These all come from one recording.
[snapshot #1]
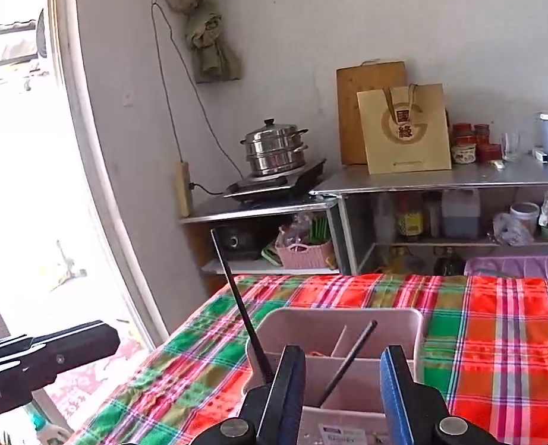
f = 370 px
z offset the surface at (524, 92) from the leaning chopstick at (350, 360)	34.2 inches
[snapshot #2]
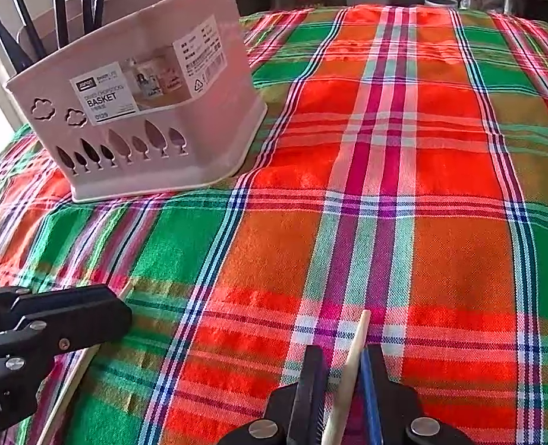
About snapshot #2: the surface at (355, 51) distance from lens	12.1 inches
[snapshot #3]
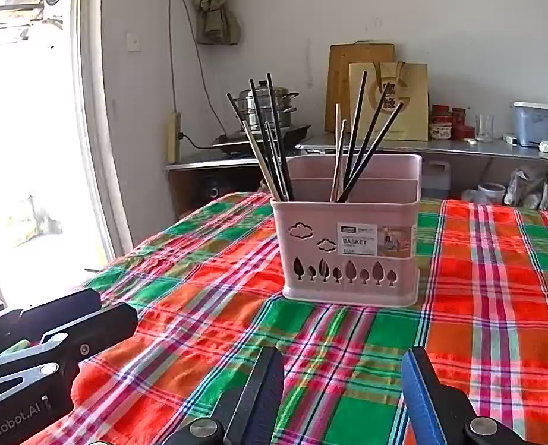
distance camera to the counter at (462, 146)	46.6 inches
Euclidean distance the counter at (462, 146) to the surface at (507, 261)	36.8 inches
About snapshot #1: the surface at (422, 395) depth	3.3 inches
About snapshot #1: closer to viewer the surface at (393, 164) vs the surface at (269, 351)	the surface at (269, 351)
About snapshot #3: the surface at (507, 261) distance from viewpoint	15.6 inches
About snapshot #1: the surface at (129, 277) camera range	57.4 inches
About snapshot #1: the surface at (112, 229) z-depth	55.0 inches
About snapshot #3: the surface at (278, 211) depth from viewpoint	14.3 inches
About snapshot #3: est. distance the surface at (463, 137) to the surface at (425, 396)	60.3 inches
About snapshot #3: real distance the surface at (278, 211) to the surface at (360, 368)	6.7 inches
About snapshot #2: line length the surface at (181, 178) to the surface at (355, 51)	8.0 inches
